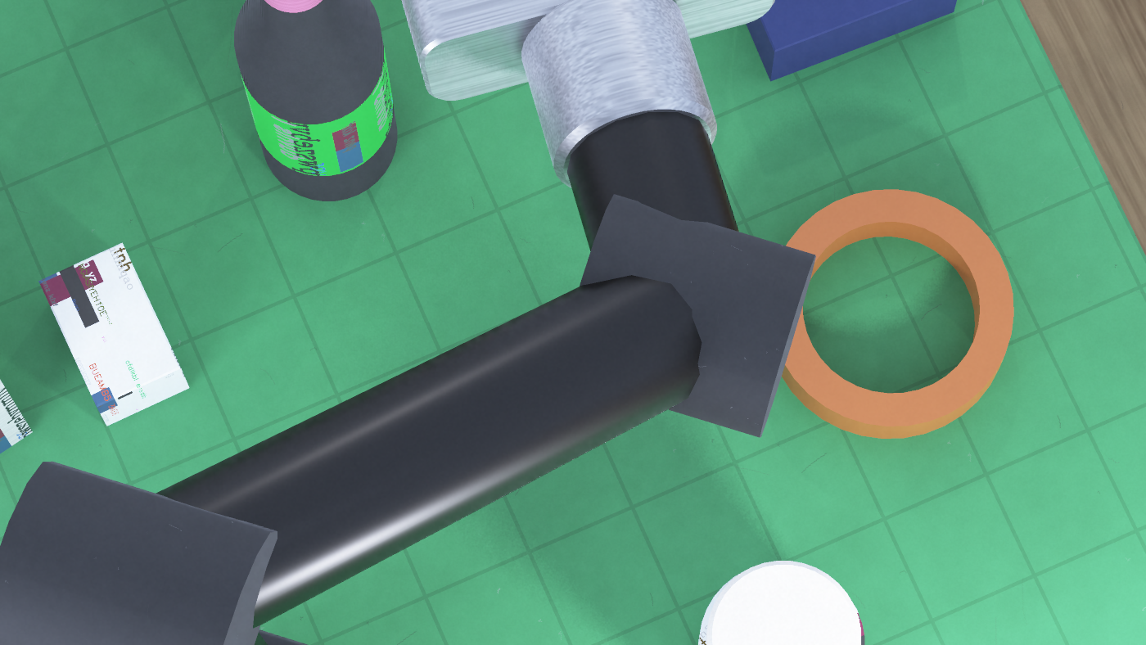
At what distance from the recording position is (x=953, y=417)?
173.8cm

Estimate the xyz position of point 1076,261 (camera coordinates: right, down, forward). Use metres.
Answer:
(0.219, -0.027, 1.762)

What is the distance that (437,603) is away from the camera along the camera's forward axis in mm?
1726

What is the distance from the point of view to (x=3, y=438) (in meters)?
1.726

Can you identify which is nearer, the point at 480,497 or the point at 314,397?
the point at 480,497

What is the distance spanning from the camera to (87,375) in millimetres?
1713

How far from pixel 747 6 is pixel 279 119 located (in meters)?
0.247

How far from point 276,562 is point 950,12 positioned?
62.5cm

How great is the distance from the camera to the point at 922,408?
1722 mm

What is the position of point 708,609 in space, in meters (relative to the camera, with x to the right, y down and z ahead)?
(0.055, 0.116, 1.640)

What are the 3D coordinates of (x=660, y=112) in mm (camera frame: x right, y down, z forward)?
(31, -75, 1443)

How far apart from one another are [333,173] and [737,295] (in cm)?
37.3

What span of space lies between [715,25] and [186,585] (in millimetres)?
383

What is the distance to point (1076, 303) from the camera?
175.7 centimetres

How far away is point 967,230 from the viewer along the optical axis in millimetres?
1741

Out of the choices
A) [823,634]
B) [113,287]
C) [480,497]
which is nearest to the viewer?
[480,497]

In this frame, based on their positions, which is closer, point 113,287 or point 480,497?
point 480,497

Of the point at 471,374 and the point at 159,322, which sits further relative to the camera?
the point at 159,322

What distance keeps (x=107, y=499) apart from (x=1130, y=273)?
654 mm

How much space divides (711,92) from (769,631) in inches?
10.98

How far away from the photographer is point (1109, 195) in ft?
5.804

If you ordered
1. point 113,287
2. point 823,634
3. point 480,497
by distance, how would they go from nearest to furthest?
point 480,497 < point 823,634 < point 113,287

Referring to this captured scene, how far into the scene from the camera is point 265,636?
5.108ft
